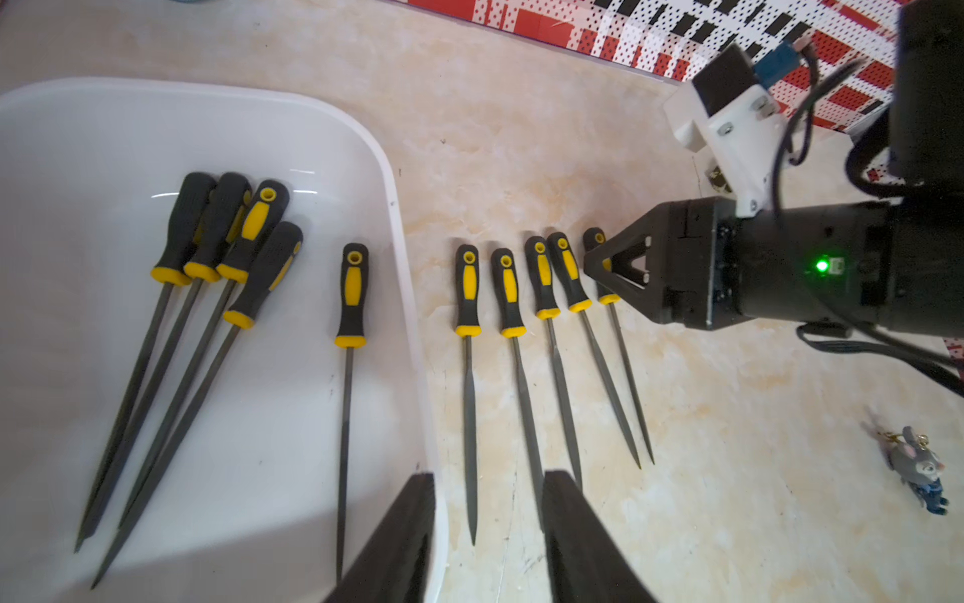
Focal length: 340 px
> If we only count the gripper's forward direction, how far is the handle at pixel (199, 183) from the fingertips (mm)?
Approximately 138 mm.
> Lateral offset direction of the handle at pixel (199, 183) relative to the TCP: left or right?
left
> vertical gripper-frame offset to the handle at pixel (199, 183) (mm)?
A correction of 56 mm up.
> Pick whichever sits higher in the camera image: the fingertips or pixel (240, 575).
In the camera image, the fingertips appear higher than pixel (240, 575).
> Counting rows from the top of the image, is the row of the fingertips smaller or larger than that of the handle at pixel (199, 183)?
The row number is larger for the fingertips.
